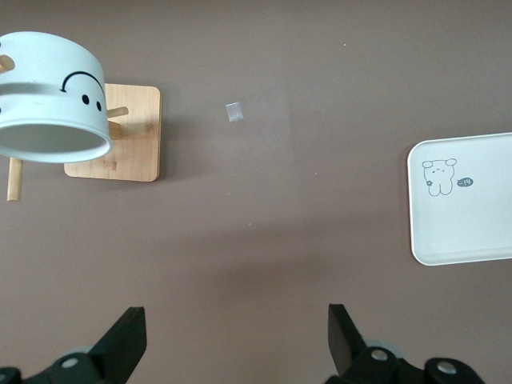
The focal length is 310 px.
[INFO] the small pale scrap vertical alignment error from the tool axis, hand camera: up by 17.8 cm
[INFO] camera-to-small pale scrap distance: 52.8 cm
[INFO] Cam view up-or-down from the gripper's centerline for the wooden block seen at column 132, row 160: up
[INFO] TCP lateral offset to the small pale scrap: left by 3.2 cm
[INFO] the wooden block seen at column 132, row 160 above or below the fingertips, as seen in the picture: above
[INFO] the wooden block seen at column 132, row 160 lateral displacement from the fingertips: left by 20.5 cm
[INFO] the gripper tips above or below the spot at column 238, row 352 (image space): above
